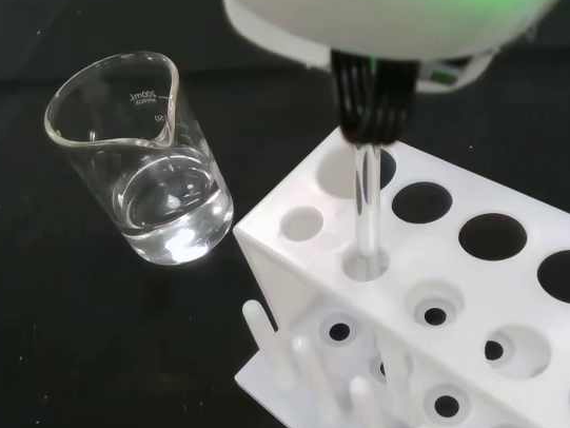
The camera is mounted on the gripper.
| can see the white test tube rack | Yes. |
